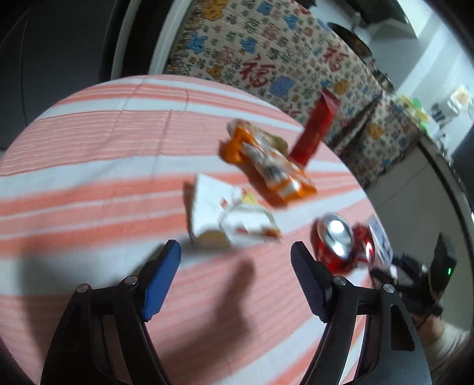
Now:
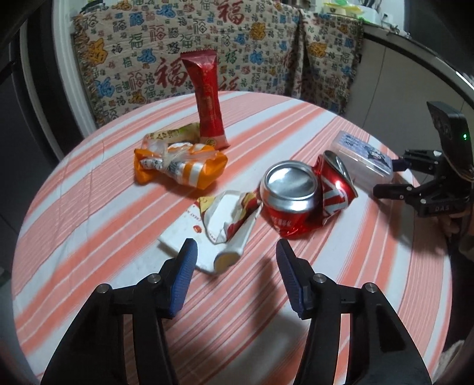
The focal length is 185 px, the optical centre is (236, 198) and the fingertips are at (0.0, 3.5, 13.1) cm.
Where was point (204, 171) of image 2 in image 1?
[298, 191]
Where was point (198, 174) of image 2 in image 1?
[293, 191]
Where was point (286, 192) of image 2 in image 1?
[336, 236]
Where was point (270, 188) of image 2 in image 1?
[327, 228]
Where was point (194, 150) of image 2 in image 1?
[292, 168]
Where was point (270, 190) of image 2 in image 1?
[326, 229]
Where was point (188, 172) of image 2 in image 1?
[285, 183]
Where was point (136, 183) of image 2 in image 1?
[220, 156]
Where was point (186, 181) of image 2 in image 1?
[276, 188]
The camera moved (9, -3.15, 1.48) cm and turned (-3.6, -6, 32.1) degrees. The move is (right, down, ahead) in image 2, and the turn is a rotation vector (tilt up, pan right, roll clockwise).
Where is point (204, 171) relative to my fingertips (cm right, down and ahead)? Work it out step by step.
Match in image 1: (298, 191)
Lens distortion: small
Without the rotation = (298, 191) rotated by (3.6, 6, -32.1) degrees = (303, 140)
Shift in x = 303 - 204 = 99 px
Pixels from centre = 303 - 236 = 67 px
Depth = (focal length · move right - pixels from centre · move ahead) / shift = (185 · 9 - 67 · 1.48) / 99 = (1665 - 99.16) / 99 = 1565.84 / 99 = 15.8 cm
Right of the camera = (x - centre x) · depth / focal length = (204 - 236) · 15.8 / 185 = -2.7 cm
Down from the camera = (y - centre y) · depth / focal length = (171 - 198) · 15.8 / 185 = -2.3 cm
Offset = (right, down, depth) - fingertips = (-2.7, -2.3, 15.8) - (0.0, 3.5, 13.1) = (-2.7, -5.8, 2.7) cm
Between the fingers? no
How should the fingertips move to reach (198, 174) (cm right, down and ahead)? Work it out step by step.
Match in image 1: (293, 191)
Lens distortion: small
Without the rotation = (293, 191) rotated by (3.6, 6, -32.1) degrees = (298, 143)
Shift in x = 298 - 198 = 100 px
Pixels from centre = 298 - 236 = 62 px
Depth = (focal length · move right - pixels from centre · move ahead) / shift = (185 · 9 - 62 · 1.48) / 100 = (1665 - 91.76) / 100 = 1573.24 / 100 = 15.7 cm
Right of the camera = (x - centre x) · depth / focal length = (198 - 236) · 15.7 / 185 = -3.2 cm
Down from the camera = (y - centre y) · depth / focal length = (174 - 198) · 15.7 / 185 = -2.0 cm
Offset = (right, down, depth) - fingertips = (-3.2, -2.0, 15.7) - (0.0, 3.5, 13.1) = (-3.2, -5.5, 2.6) cm
Between the fingers? no
